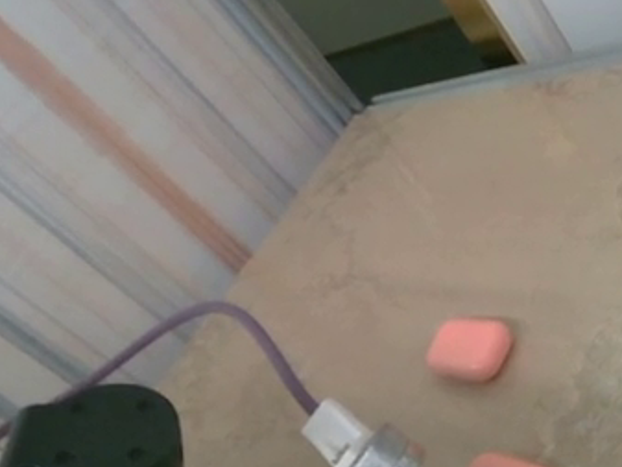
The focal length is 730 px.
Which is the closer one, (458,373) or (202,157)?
(458,373)

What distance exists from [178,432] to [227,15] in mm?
716

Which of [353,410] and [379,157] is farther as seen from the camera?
[379,157]

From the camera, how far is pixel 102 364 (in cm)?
83.5

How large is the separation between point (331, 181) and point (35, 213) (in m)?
0.327

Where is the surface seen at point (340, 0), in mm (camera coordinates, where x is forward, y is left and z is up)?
(3379, -140, 1067)

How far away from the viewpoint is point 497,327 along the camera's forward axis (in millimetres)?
477

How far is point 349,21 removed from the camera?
3454mm

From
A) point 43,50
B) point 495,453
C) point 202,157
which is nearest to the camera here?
point 495,453

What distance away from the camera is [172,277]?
2.888 ft

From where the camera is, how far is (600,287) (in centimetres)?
46.2

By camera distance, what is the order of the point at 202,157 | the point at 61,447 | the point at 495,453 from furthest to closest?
the point at 202,157, the point at 495,453, the point at 61,447

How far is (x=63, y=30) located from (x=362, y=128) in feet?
1.172

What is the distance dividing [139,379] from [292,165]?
0.334 m

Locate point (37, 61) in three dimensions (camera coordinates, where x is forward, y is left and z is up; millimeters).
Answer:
(798, 292, 183)

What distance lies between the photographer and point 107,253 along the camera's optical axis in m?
0.840

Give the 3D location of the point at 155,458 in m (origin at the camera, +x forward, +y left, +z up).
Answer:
(0.277, 0.059, -0.086)

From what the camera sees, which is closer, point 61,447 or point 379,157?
point 61,447

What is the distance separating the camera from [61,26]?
81.0cm

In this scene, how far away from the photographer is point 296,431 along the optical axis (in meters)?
0.576

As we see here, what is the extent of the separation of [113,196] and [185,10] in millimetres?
240

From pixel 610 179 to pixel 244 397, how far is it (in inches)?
14.36

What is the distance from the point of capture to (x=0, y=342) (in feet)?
2.552
